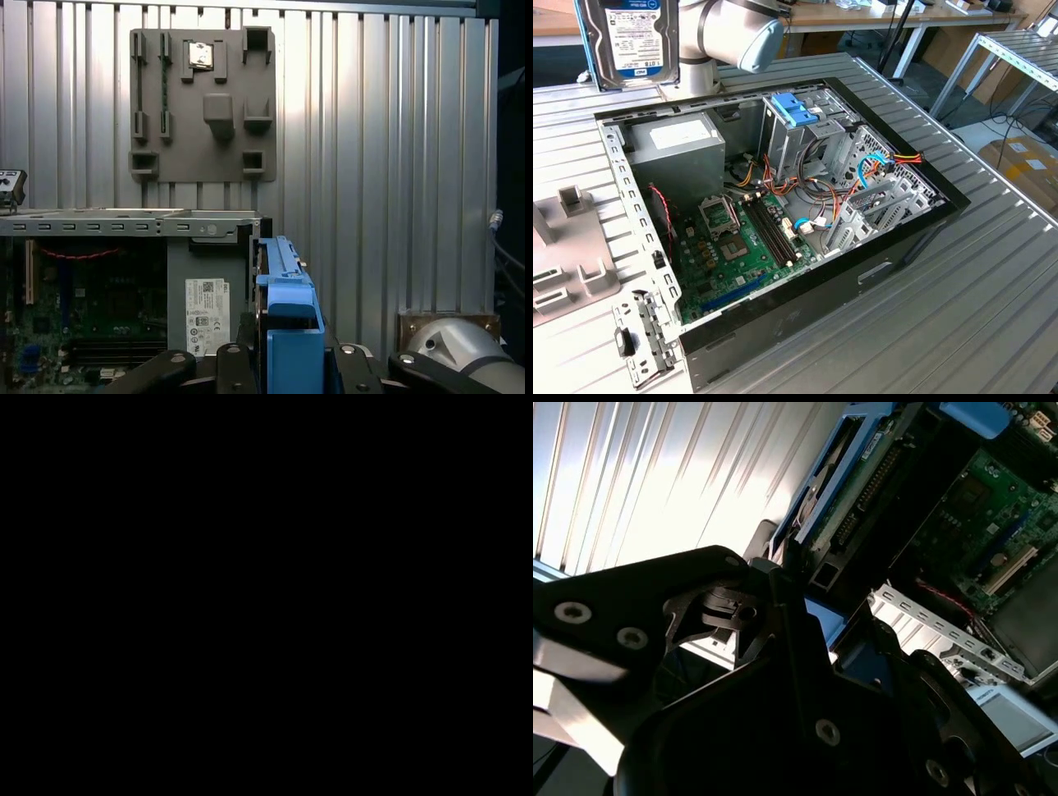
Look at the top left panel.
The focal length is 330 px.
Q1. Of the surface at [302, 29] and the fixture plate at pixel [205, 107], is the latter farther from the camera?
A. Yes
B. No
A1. B.

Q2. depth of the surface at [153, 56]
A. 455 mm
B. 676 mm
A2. A.

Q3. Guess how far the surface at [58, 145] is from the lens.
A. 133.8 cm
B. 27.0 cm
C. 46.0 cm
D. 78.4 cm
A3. C.

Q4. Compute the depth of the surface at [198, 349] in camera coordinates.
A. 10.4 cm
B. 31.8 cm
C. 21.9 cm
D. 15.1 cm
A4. B.

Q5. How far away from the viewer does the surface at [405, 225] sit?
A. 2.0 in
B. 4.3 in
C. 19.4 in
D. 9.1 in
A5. C.

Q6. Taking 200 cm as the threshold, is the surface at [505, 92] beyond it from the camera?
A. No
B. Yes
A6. A.

